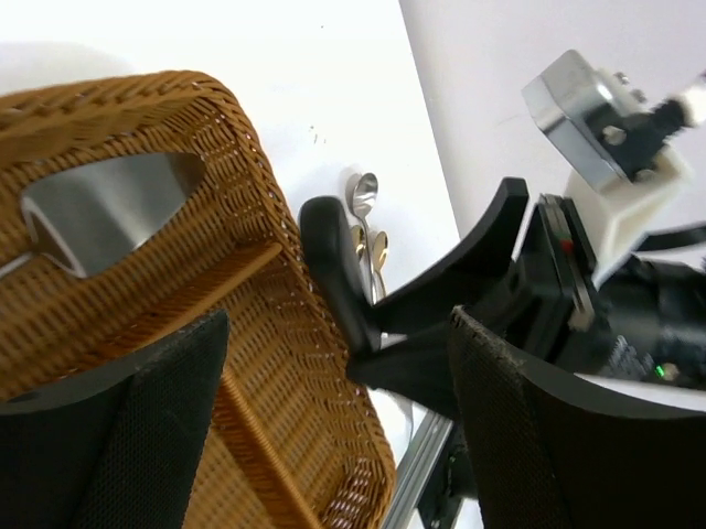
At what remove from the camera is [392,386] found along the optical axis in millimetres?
229

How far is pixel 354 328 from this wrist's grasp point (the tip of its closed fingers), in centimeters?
5.7

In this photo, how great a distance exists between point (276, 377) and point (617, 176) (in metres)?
0.297

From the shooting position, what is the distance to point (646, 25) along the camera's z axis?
0.517 metres

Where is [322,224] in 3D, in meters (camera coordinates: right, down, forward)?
(-0.011, -0.015, 0.153)

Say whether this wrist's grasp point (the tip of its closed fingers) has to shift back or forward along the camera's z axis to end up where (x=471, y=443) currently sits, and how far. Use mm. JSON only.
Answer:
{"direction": "back", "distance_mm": 34}

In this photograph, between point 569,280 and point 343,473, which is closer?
point 569,280

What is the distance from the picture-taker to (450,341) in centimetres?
14.0

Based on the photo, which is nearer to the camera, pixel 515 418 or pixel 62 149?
pixel 515 418

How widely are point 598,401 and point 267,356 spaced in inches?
12.38

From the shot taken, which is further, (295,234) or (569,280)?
(295,234)

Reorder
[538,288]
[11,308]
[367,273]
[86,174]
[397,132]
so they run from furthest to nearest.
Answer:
[397,132]
[367,273]
[86,174]
[11,308]
[538,288]

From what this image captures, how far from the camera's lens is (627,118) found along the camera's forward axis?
139mm

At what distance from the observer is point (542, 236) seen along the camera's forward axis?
18.0 centimetres

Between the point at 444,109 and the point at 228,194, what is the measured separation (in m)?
0.470

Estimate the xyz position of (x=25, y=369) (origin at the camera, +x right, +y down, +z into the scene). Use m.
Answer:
(-0.172, 0.053, 0.226)

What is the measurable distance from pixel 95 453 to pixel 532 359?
0.089m

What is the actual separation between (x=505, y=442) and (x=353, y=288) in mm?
100

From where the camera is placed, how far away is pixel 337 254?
0.510 ft

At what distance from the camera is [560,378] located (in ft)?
0.287

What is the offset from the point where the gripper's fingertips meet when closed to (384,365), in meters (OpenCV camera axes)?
(0.022, 0.032, 0.070)

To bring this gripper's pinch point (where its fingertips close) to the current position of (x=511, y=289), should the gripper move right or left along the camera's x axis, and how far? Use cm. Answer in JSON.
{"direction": "right", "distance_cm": 6.8}

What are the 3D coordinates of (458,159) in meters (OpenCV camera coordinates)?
(0.171, -0.178, 0.705)

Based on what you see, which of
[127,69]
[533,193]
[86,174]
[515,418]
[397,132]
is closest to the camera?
[515,418]

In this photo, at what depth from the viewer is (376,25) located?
0.562 metres

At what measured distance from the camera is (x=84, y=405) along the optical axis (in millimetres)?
71

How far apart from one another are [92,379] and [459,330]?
95mm
